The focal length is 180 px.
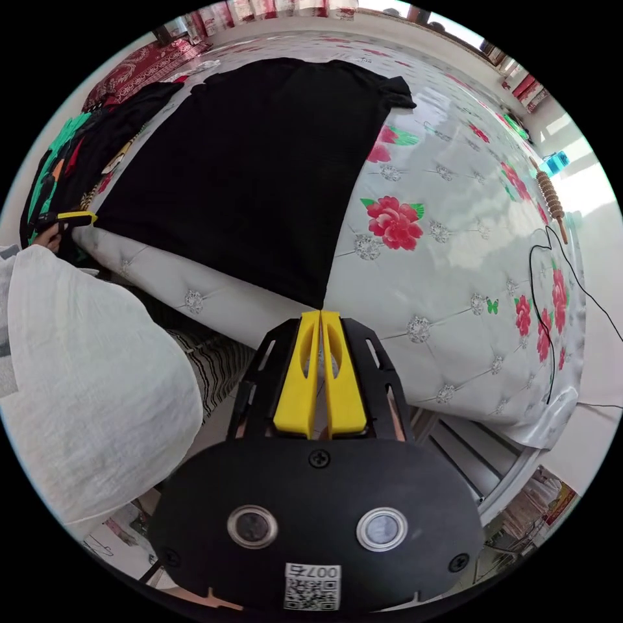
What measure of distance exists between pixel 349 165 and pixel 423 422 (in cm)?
149.7

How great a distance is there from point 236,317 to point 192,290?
0.094 meters

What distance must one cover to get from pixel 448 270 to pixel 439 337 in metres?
0.116

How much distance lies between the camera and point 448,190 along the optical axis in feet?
0.827

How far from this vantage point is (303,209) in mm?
253

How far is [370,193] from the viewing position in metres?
0.256

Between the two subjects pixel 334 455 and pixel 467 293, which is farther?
pixel 467 293

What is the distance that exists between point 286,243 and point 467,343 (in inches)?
13.81

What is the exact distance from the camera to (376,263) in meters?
0.255

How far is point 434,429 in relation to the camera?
3.016 feet

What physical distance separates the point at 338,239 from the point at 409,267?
0.120 m

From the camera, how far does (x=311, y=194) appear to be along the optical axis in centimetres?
25.2

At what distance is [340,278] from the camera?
0.839ft

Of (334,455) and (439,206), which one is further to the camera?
(439,206)

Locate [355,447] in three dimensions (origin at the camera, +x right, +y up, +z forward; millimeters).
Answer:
(13, -40, 47)

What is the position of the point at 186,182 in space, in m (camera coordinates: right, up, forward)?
(-0.249, 0.267, 0.249)

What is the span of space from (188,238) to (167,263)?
62mm

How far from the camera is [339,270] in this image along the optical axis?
25.6cm

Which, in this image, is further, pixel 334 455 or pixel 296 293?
pixel 296 293

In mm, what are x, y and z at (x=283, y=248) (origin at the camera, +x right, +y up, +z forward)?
(-42, 99, 253)

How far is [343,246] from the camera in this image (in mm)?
256
